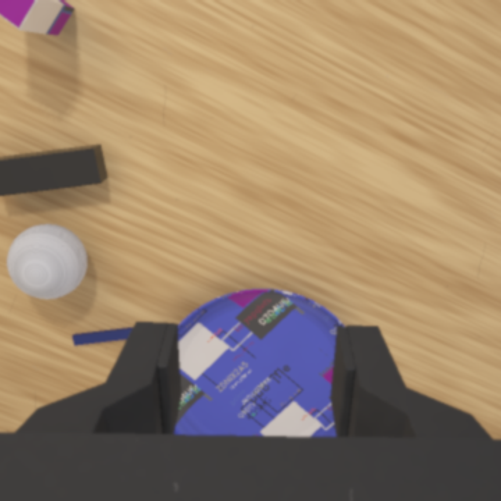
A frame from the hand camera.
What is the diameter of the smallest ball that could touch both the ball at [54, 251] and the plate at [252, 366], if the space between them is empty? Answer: 3 inches
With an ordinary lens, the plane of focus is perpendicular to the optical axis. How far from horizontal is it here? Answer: 18°
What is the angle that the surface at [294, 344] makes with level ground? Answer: 0°
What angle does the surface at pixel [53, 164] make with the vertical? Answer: 90°
